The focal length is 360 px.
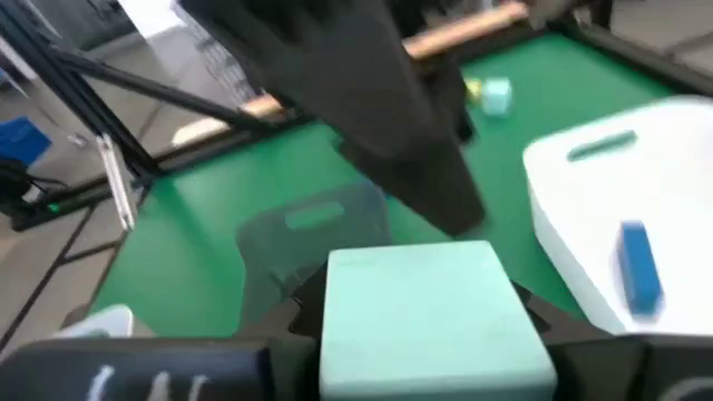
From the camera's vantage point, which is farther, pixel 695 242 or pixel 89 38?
pixel 89 38

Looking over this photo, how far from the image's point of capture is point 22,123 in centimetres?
285.4

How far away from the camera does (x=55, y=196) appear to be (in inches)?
25.55

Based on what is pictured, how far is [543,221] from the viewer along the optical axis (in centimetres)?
27.7

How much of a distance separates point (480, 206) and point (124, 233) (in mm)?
572

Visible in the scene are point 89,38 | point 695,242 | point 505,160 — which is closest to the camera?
point 695,242

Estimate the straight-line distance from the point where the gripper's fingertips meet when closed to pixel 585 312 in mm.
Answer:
220

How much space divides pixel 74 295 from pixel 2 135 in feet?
6.197

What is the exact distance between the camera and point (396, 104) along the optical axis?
75 mm

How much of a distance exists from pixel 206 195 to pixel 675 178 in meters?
0.541

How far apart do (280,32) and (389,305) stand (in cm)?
7.1

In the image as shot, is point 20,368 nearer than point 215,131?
Yes

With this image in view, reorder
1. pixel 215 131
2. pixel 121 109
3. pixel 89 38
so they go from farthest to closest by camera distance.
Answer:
pixel 89 38
pixel 121 109
pixel 215 131

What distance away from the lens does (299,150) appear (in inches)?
21.34

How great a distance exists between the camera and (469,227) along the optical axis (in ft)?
0.323

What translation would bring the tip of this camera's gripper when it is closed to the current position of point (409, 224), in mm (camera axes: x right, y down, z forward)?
(43, 4, 264)

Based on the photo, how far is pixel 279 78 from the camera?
88mm

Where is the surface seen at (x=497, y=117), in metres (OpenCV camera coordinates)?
(0.176, -0.107, 0.453)

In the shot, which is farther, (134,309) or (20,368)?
(134,309)

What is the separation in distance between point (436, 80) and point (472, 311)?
0.102 m

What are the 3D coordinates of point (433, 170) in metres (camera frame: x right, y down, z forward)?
(0.023, -0.010, 0.109)

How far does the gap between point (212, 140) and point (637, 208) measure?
0.595 metres

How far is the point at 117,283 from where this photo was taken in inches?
17.57

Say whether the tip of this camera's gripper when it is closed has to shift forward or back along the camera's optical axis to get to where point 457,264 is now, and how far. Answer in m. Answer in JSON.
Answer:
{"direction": "back", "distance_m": 0.036}

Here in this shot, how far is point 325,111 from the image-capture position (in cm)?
8.2

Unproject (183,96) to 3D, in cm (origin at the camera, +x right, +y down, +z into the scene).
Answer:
(-26.2, -16.0, 53.8)

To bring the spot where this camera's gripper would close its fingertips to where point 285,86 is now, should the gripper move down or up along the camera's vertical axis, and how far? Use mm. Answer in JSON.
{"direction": "up", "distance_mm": 47}
